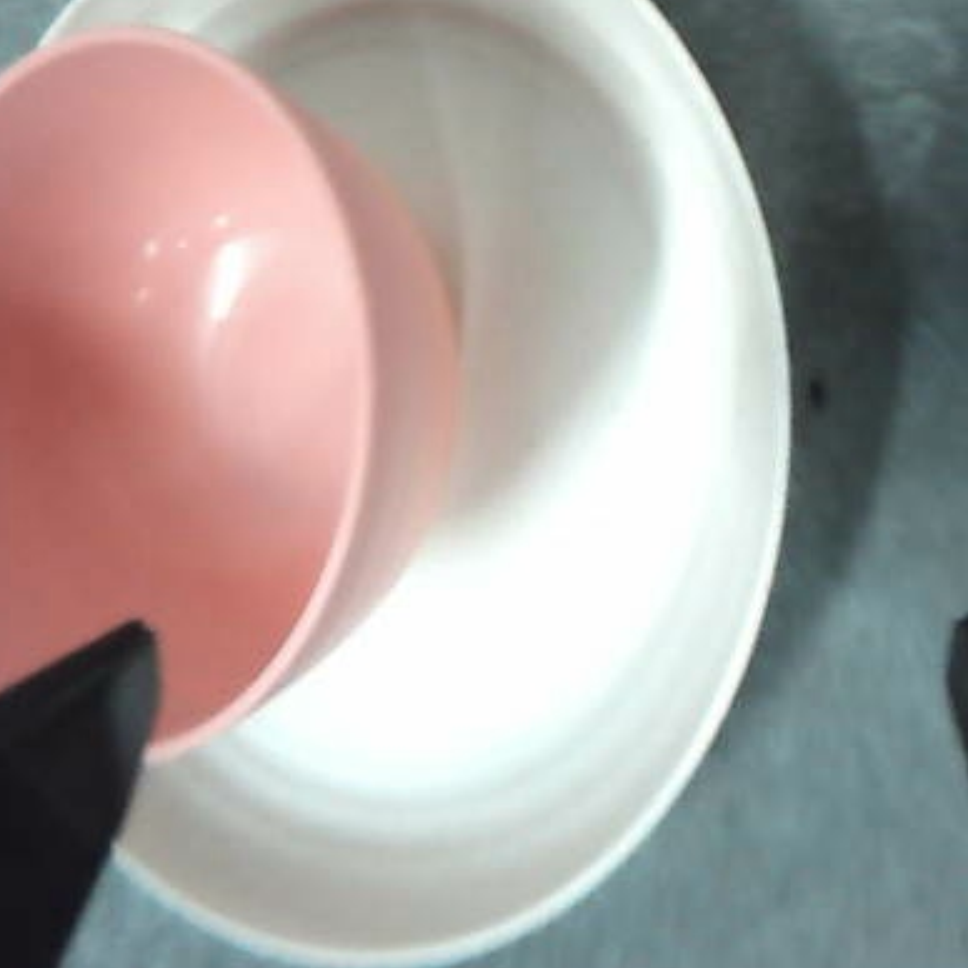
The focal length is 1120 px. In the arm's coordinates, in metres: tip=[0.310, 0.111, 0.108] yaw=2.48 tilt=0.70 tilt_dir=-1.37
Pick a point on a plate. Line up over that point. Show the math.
Plate: at (443, 786)
Going straight down, the gripper lands at: (751, 602)
Error right in the picture ≈ -0.069 m
Error up in the picture ≈ -0.041 m
Picture right, in the arm's axes = (cos(yaw), sin(yaw)) = (cos(2.48), sin(2.48)) = (-0.789, 0.614)
Picture up, in the arm's axes = (-sin(yaw), cos(yaw)) = (-0.614, -0.789)
Move = error right × picture right + error up × picture up = -0.069 × (-0.789, 0.614) + (-0.041) × (-0.614, -0.789) = (0.080, -0.010) m
Goal = tip + move = (0.310, 0.111) + (0.080, -0.010) = (0.390, 0.101) m
Length of the move = √(0.080² + (-0.010)²) = 0.081 m
Lined up before the move (within 0.02 m)? 0.081 ≥ 0.02, so no
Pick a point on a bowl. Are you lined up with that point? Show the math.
Bowl: at (166, 356)
Going straight down, the gripper lands at: (751, 602)
Error right in the picture ≈ -0.139 m
Error up in the picture ≈ 0.043 m
Picture right, in the arm's axes = (cos(yaw), sin(yaw)) = (cos(2.48), sin(2.48)) = (-0.789, 0.614)
Picture up, in the arm's axes = (-sin(yaw), cos(yaw)) = (-0.614, -0.789)
Move = error right × picture right + error up × picture up = -0.139 × (-0.789, 0.614) + 0.043 × (-0.614, -0.789) = (0.083, -0.119) m
Goal = tip + move = (0.310, 0.111) + (0.083, -0.119) = (0.393, -0.008) m
Length of the move = √(0.083² + (-0.119)²) = 0.145 m
Lined up (within 0.02 m)? 0.145 ≥ 0.02, so no
